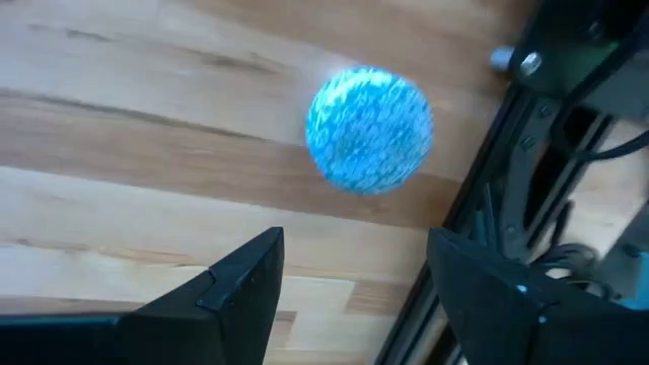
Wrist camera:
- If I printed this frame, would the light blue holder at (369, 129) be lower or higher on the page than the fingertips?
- higher
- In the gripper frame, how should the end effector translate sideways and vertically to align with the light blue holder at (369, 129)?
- right 0.8 centimetres, then up 2.5 centimetres
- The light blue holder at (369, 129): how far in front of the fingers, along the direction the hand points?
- 6.1 centimetres
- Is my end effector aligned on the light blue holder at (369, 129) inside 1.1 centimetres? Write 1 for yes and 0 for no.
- 0
